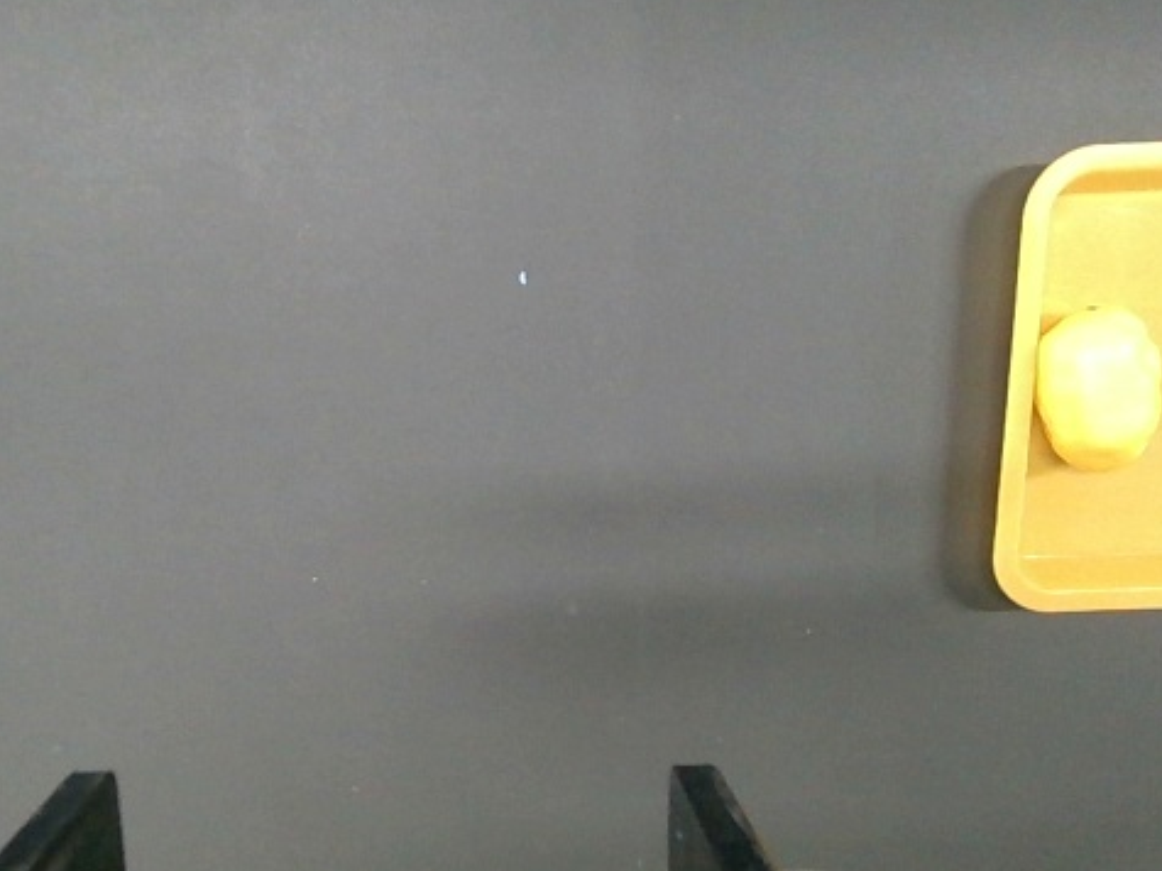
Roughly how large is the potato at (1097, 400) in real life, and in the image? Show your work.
Actual size: about 8.8 cm
Opposite edges: (1097, 309), (1097, 470)
Size in the image = 470 - 309 = 161 px
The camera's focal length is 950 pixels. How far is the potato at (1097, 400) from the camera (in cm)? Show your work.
Depth = focal length * actual size / size in the image = 950 * 8.8 / 161 = 51.9 cm
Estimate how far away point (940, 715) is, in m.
0.60
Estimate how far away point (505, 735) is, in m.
0.61
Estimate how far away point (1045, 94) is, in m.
0.52
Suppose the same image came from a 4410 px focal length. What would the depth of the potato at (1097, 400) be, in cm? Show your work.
Depth = focal length * actual size / size in the image = 4410 * 8.8 / 161 = 241.0 cm
